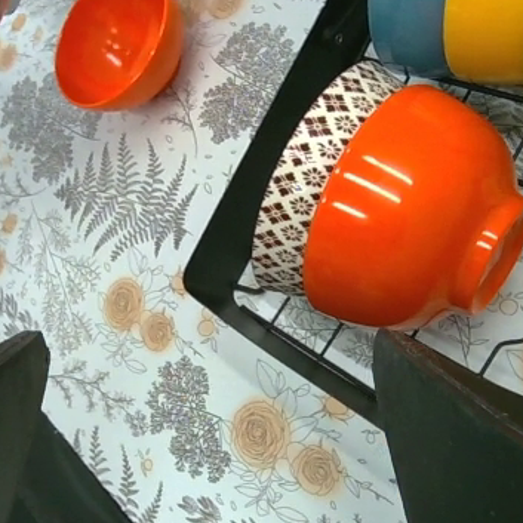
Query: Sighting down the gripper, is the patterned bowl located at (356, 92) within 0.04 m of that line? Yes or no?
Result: No
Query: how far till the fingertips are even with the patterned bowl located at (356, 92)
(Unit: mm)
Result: 121
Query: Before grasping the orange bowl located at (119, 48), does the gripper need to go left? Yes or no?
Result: Yes
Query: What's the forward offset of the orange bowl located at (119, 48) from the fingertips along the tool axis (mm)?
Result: 336
